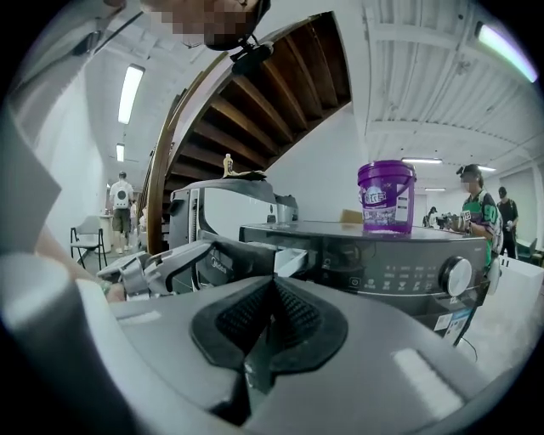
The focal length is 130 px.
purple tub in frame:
true
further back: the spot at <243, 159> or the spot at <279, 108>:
the spot at <243, 159>
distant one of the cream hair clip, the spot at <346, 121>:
cream hair clip not visible
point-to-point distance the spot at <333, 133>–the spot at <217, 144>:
1.46 metres
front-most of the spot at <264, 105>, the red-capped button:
not in this picture
